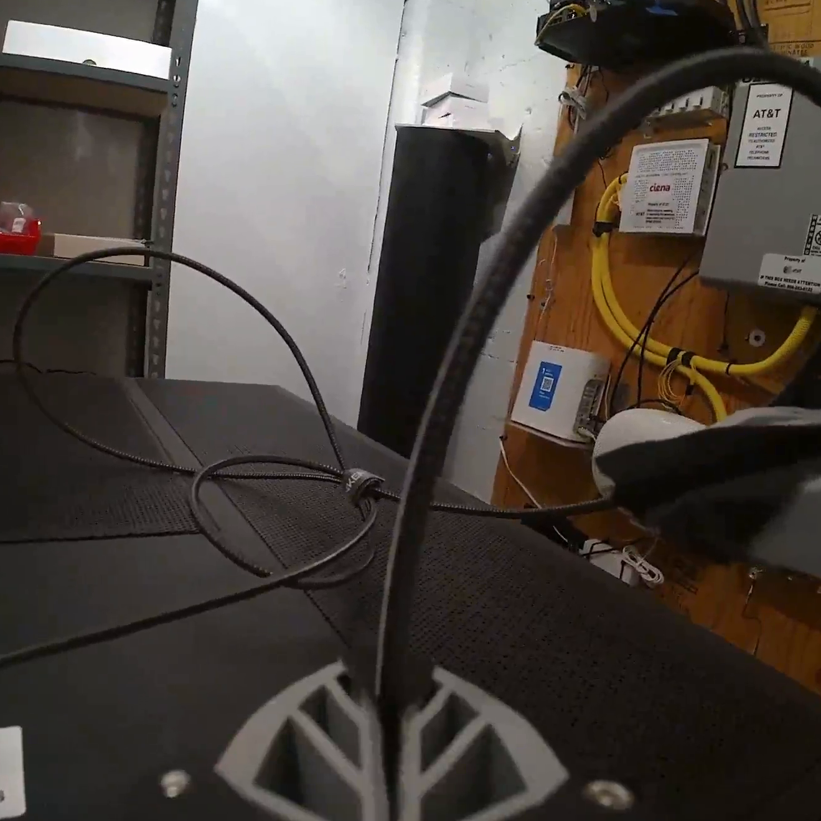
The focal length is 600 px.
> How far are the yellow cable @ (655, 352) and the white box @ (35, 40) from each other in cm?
137.4 centimeters
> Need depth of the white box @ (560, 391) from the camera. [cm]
132.5 centimeters
